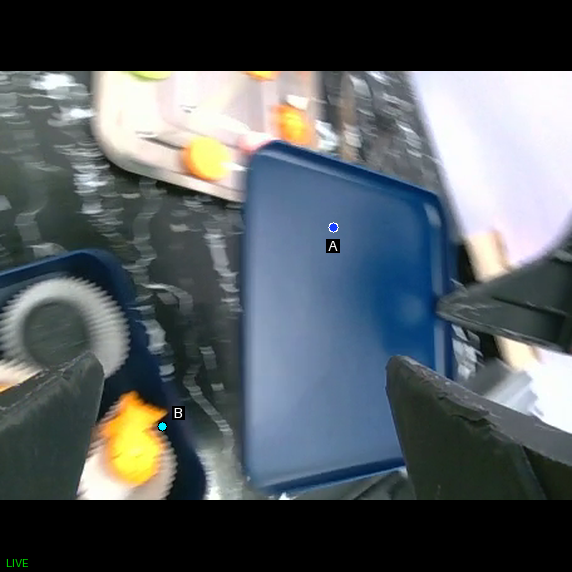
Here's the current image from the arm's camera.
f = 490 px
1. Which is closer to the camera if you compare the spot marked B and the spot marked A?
spot marked A
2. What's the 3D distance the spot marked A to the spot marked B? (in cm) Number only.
18.2
